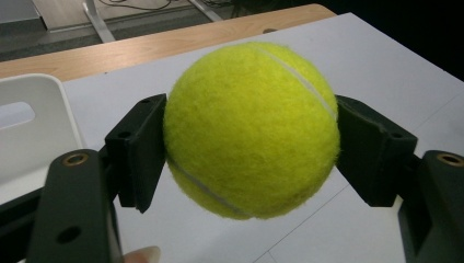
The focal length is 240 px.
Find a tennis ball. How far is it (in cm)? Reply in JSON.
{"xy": [252, 136], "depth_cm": 7.6}
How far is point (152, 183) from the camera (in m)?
0.088
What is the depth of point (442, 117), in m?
0.400
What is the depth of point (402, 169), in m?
0.078
